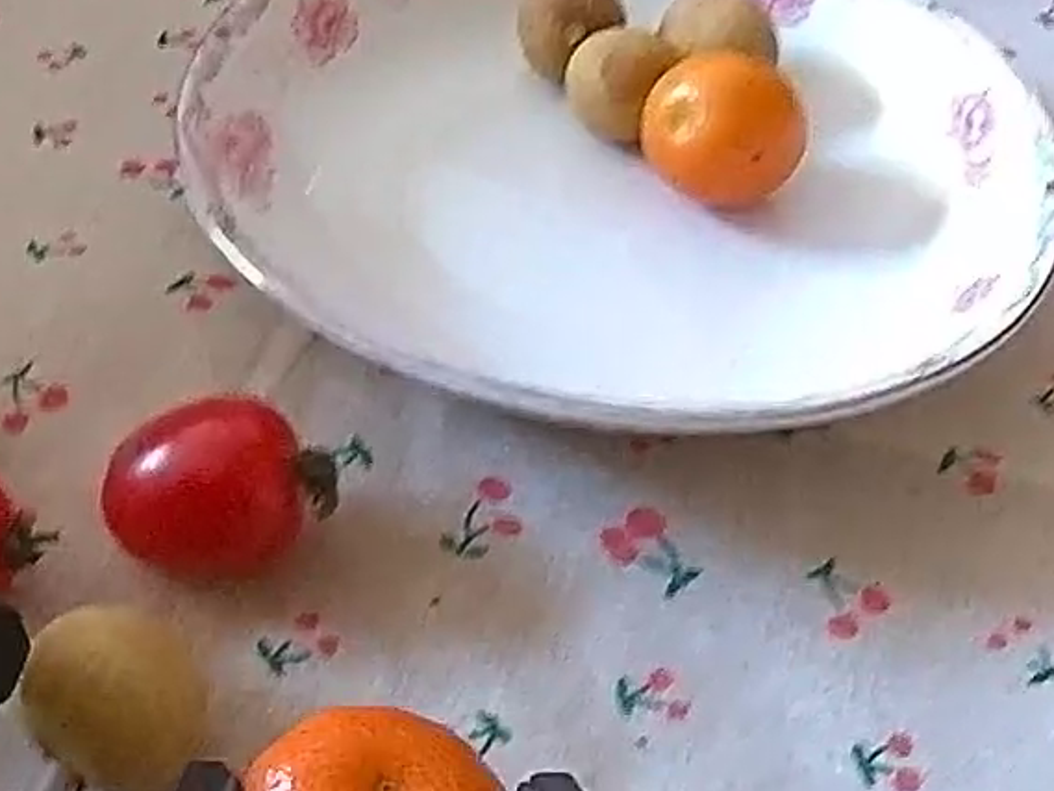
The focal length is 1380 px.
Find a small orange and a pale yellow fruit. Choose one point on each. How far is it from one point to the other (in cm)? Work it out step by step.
Small orange: at (723, 117), depth ≈ 27.0 cm
Pale yellow fruit: at (115, 703), depth ≈ 20.3 cm
Offset in the image plane ≈ 15.4 cm
Depth offset = 27.0 - 20.3 = 6.7 cm
Distance = √(offset in the image plane² + depth offset²) = √(15.4² + 6.7²) = 16.8 cm
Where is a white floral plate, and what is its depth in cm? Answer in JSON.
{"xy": [382, 167], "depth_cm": 30.0}
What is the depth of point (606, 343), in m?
0.264
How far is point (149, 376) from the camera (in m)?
0.272
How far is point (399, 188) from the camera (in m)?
0.296
